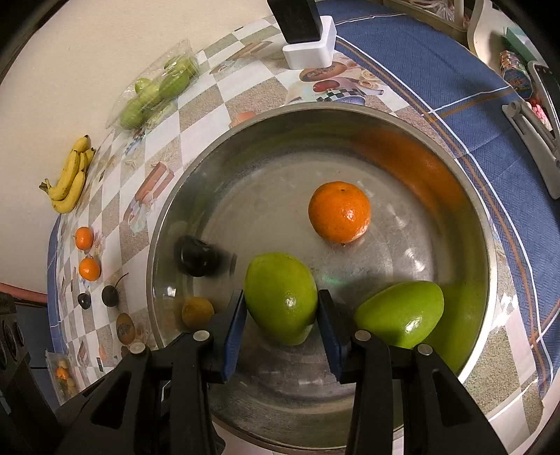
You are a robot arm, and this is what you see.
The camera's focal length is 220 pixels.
Comparing how far point x=225, y=193 and point x=334, y=172 are from the camera, the nearer is point x=334, y=172.
Point x=187, y=377 has a depth from the camera of 6 cm.
The distance of point x=256, y=333 from point x=225, y=193 is about 11 cm.
Along the camera's viewing axis, point x=256, y=333 is 14 cm out.
Of point x=300, y=96 and point x=370, y=170, the camera is farther from point x=300, y=96.
From where the picture was taken, point x=443, y=248 is about 11 cm away.
